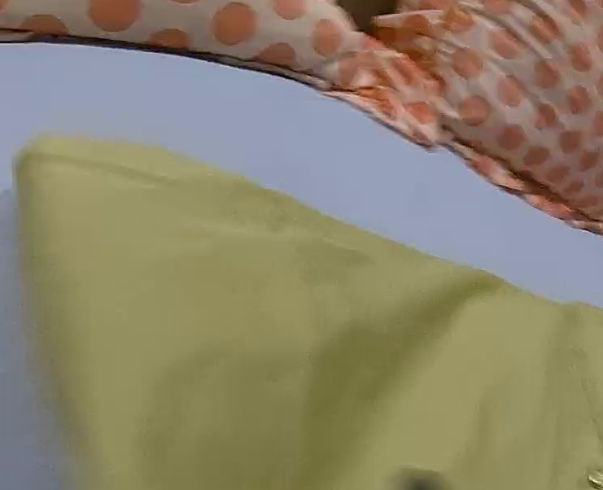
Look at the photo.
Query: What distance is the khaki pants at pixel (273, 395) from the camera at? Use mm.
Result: The depth is 136 mm.
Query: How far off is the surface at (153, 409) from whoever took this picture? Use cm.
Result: The depth is 11.5 cm.
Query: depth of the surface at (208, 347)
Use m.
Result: 0.131 m, roughly.
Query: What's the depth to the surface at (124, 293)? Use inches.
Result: 5.0 in.
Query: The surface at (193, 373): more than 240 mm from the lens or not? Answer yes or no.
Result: No.
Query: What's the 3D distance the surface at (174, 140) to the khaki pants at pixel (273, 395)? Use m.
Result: Looks like 0.132 m.
